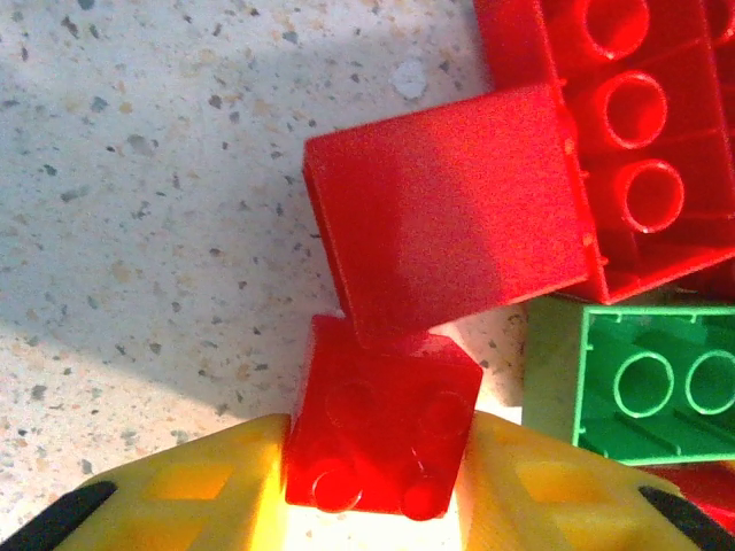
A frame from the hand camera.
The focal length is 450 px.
Q: At what distance from the camera does the spot at 191,251 appear?
A: 3.6 in
Q: depth of the spot at 25,147
A: 3.3 in
Q: Please tell me the depth of the spot at 35,300 as seen from the camera.
A: 3.4 in
Q: Identify whichever of the spot at 371,249 and the spot at 137,378 lies farther from the camera.
A: the spot at 137,378
